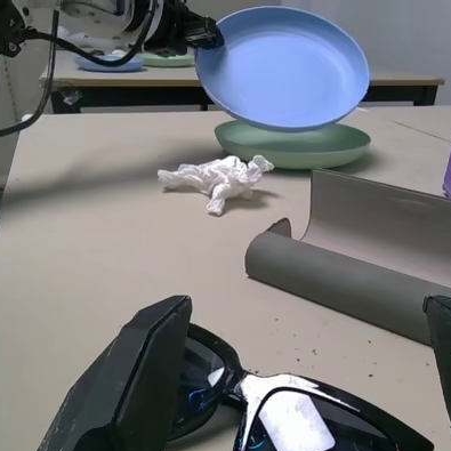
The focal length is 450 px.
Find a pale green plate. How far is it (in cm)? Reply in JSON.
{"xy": [296, 142], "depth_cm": 56.1}
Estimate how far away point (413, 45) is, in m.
2.082
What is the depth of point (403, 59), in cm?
215.5
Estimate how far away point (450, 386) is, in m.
0.106
